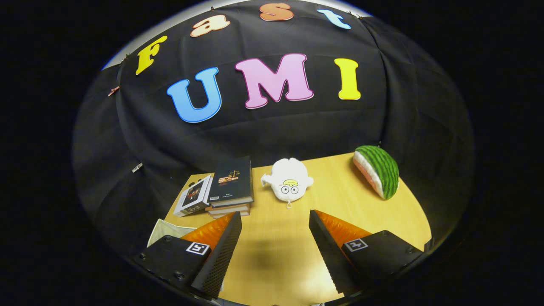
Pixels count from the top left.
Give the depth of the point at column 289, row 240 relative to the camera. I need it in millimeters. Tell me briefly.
Looks like 361 mm.
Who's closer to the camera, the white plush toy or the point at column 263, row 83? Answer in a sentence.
The white plush toy is closest.
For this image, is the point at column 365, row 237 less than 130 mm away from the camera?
Yes.
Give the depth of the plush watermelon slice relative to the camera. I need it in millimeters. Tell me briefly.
382 mm from the camera.
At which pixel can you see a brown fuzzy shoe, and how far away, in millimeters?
I'd need a view that shows the brown fuzzy shoe, and this one doesn't.
